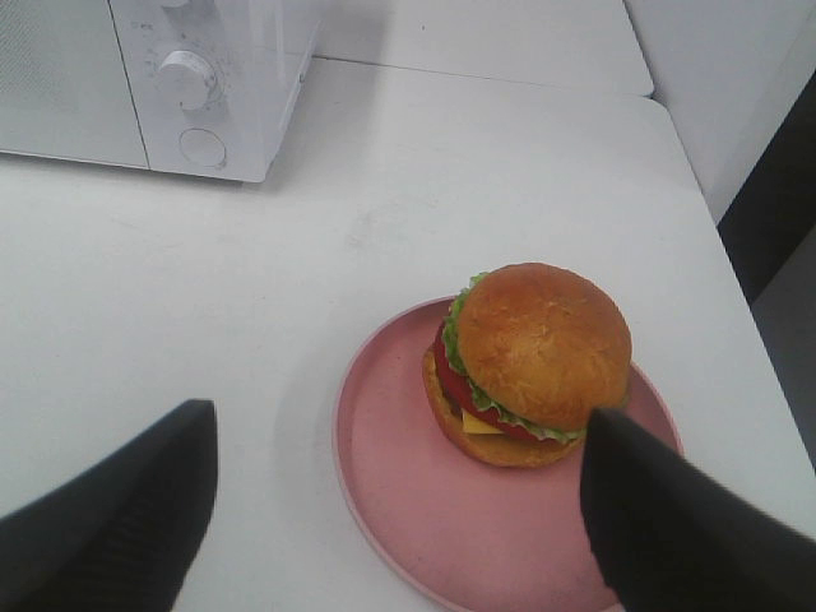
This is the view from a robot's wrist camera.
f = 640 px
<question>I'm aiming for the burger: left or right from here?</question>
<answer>Right, I think.</answer>
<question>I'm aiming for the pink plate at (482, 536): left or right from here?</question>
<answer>Right, I think.</answer>
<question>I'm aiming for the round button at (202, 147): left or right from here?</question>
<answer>Left, I think.</answer>
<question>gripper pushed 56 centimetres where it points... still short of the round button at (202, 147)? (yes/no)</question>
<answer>No.</answer>
